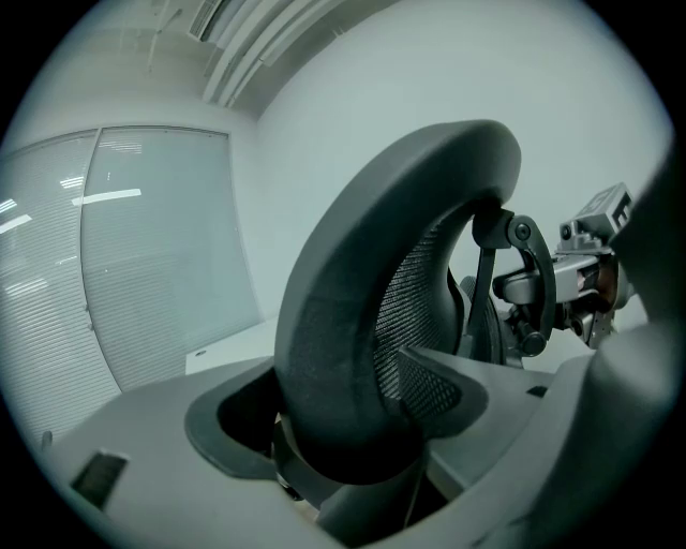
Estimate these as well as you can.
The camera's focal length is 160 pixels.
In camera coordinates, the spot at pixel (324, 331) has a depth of 7.0 cm.
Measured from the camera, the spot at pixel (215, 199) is 89.4 cm away.
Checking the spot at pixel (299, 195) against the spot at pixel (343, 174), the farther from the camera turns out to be the spot at pixel (299, 195).
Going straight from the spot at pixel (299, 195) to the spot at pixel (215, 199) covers 60.6 cm.
